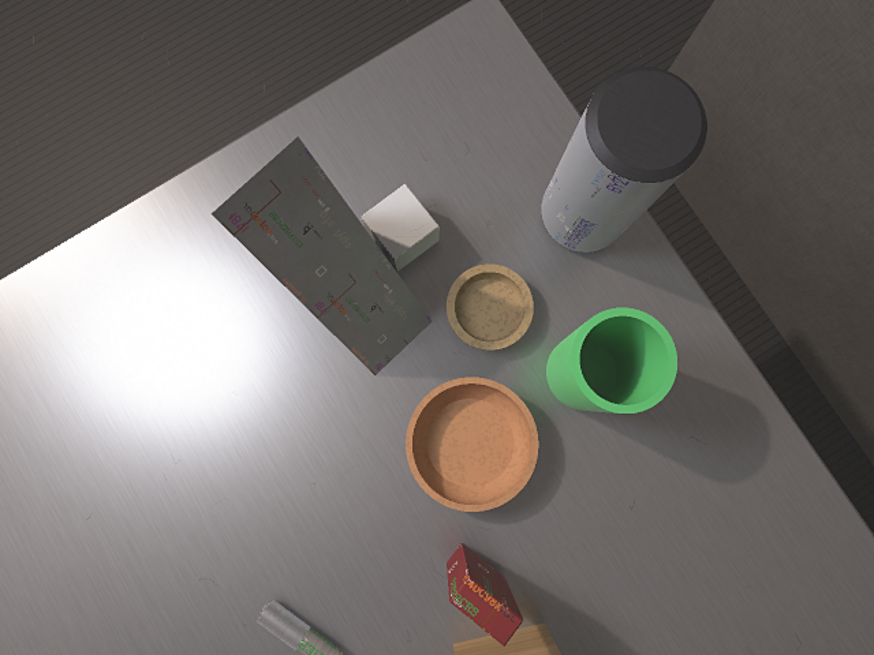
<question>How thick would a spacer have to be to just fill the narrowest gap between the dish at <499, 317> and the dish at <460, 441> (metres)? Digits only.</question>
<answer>0.018</answer>
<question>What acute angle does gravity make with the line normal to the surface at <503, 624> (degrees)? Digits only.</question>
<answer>0</answer>
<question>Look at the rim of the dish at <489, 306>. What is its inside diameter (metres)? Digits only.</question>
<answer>0.042</answer>
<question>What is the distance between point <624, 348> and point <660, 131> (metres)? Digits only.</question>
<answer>0.132</answer>
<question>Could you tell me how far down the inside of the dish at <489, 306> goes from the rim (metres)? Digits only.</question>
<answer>0.010</answer>
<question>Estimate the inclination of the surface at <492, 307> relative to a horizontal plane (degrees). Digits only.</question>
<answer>0</answer>
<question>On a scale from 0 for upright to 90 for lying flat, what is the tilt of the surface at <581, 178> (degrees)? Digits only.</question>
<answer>0</answer>
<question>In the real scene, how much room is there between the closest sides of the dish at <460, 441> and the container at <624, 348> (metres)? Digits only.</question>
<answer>0.020</answer>
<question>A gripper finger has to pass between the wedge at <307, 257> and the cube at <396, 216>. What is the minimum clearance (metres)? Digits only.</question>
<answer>0.006</answer>
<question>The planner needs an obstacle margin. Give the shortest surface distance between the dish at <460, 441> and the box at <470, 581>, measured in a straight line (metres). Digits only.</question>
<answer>0.020</answer>
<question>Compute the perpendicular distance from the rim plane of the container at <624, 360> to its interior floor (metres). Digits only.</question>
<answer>0.087</answer>
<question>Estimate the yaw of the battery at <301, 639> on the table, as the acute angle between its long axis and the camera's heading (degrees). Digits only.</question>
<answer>56</answer>
